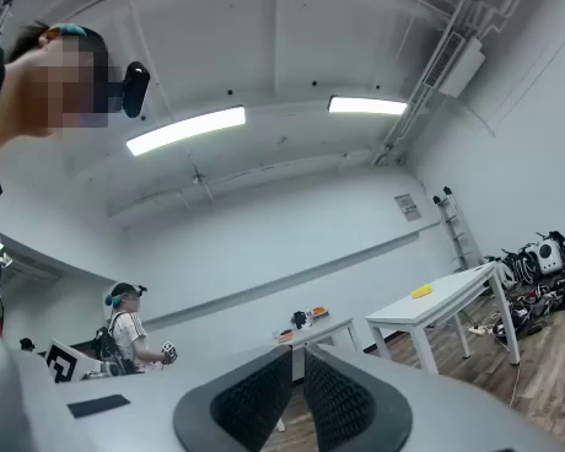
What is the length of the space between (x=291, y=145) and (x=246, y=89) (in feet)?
3.750

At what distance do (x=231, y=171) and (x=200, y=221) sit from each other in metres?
0.914

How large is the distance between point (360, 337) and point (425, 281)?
1.559 m

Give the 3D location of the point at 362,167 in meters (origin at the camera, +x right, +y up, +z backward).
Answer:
(1.589, 1.200, -3.489)

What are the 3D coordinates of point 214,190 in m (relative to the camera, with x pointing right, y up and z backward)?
(-1.094, 0.575, -2.921)

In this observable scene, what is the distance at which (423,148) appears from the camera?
3102 mm

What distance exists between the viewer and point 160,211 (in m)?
2.846

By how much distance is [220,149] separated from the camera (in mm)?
2558

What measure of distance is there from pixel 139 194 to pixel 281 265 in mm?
2461

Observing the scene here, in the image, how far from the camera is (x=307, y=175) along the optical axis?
3.304 m

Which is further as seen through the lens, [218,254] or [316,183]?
[316,183]

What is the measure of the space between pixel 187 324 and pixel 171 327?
258mm

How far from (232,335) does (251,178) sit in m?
2.369

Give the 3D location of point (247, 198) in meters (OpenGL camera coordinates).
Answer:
(-0.574, 0.458, -3.037)

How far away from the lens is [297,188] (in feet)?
10.373

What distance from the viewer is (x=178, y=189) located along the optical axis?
8.405ft

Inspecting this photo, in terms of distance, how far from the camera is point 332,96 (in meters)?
1.830

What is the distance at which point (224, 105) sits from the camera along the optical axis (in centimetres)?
208.5

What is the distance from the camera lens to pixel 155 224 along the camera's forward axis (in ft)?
9.128

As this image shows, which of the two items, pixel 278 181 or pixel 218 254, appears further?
pixel 278 181

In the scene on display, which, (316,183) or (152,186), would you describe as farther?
(316,183)
